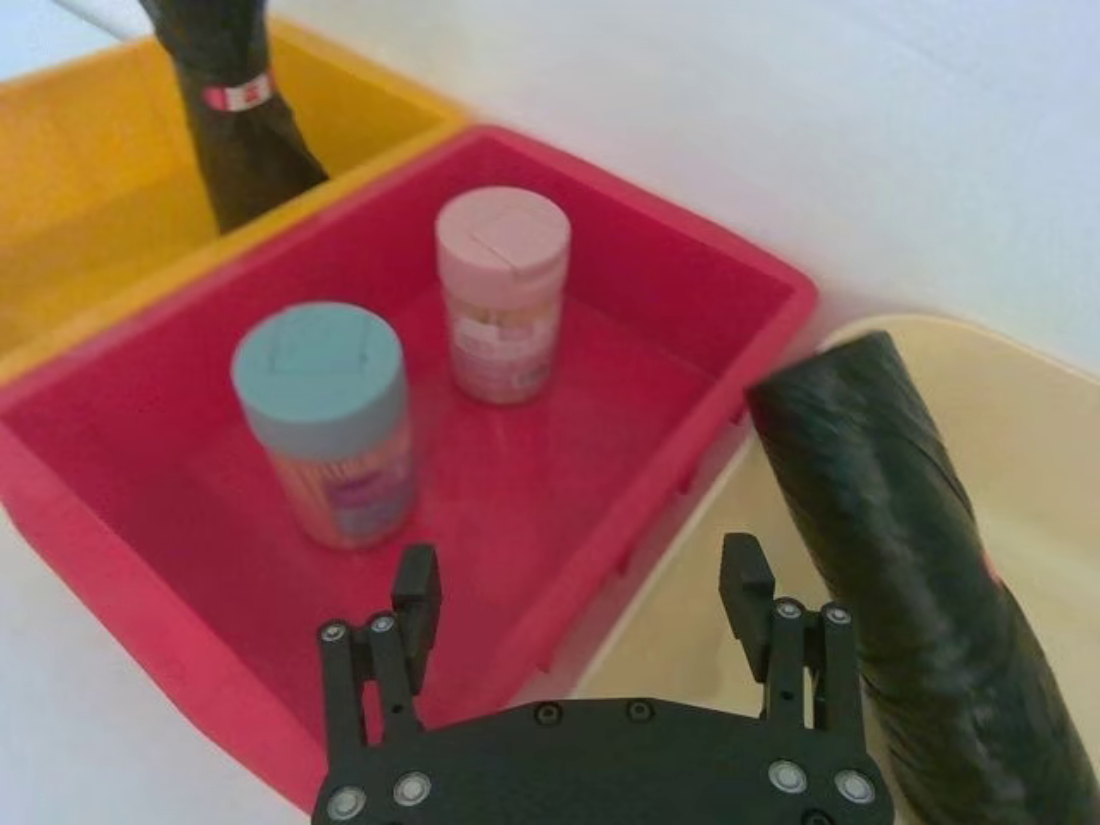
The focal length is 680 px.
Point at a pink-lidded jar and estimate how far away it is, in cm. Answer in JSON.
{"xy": [502, 236], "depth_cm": 24.5}
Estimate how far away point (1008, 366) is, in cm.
23.9
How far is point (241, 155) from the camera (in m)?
0.29
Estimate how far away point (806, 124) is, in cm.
24.2
